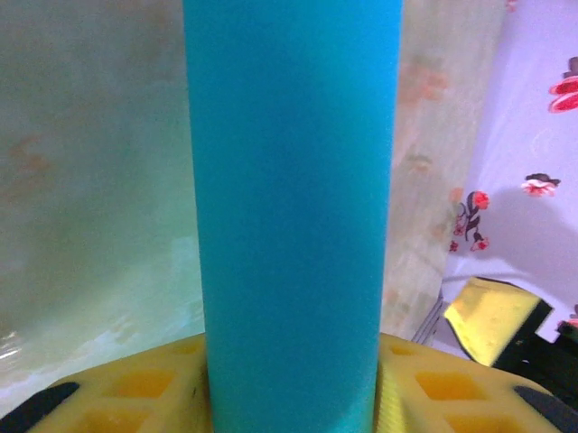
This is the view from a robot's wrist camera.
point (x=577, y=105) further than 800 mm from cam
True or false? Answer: false
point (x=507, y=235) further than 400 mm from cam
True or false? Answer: true
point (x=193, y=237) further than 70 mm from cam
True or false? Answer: true
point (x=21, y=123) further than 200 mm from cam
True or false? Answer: false
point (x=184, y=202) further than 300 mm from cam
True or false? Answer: false
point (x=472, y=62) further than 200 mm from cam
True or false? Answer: true
